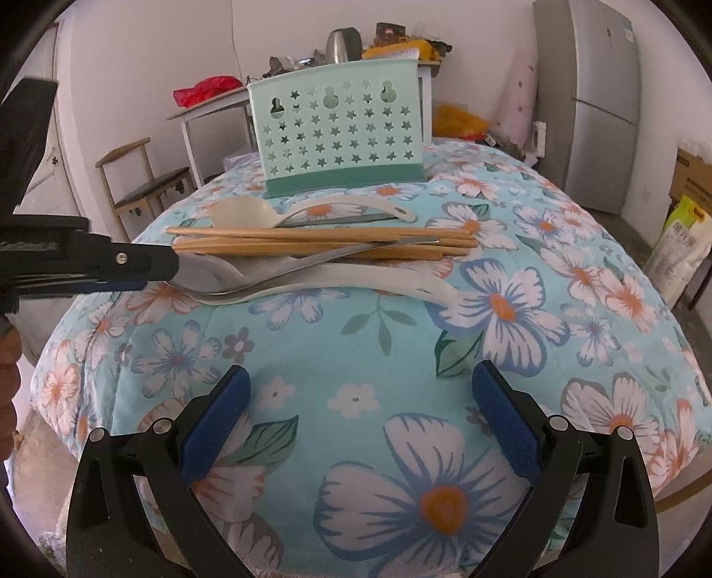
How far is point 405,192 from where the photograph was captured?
0.230 metres

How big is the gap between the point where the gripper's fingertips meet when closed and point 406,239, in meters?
0.078

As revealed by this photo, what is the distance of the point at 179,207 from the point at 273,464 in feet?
1.085

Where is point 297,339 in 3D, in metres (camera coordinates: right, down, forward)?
(-0.028, 0.020, 0.115)

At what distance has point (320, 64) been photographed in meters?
0.965

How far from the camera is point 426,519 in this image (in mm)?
57

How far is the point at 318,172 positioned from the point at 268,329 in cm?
20.8

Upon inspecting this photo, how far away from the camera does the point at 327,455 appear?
7.5 centimetres

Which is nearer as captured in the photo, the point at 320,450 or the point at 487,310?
the point at 320,450

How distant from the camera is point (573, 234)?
18.7 centimetres

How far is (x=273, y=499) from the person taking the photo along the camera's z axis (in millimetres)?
64

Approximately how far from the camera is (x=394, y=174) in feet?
0.865

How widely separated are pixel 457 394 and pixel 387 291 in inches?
2.40

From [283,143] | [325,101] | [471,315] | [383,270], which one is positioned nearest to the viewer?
[471,315]

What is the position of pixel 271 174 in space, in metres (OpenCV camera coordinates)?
(-0.102, -0.131, 0.273)

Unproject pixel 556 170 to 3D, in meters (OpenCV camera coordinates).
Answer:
(1.287, -0.815, 1.348)

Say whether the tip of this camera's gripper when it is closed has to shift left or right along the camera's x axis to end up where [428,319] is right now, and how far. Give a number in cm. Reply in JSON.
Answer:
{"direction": "right", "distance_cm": 2.7}

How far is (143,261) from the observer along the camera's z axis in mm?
95

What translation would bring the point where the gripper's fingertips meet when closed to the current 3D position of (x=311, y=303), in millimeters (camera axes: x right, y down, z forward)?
(-26, -31, 0)

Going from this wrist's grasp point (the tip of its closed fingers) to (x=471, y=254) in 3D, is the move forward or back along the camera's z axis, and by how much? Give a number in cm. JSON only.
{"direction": "forward", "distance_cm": 2.6}

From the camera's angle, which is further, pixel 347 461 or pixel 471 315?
pixel 471 315

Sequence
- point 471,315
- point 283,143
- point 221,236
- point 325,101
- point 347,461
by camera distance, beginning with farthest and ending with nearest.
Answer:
point 283,143 → point 325,101 → point 221,236 → point 471,315 → point 347,461

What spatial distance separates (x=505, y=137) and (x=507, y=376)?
6.678 feet

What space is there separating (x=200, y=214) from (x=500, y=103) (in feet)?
7.227

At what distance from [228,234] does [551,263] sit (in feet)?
0.754

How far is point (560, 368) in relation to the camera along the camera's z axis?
0.091 metres
